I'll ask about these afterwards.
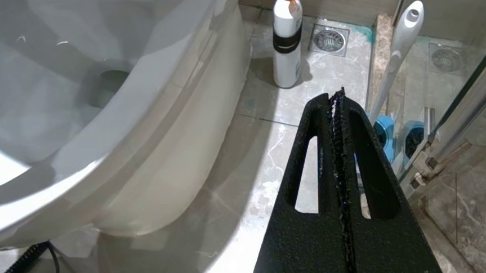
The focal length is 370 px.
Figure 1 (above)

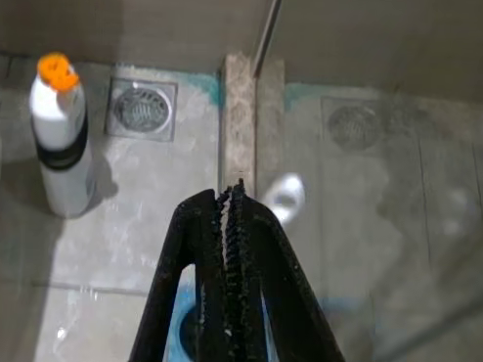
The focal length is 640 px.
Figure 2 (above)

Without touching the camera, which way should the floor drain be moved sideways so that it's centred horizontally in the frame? Right.
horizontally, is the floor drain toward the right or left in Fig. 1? Right.
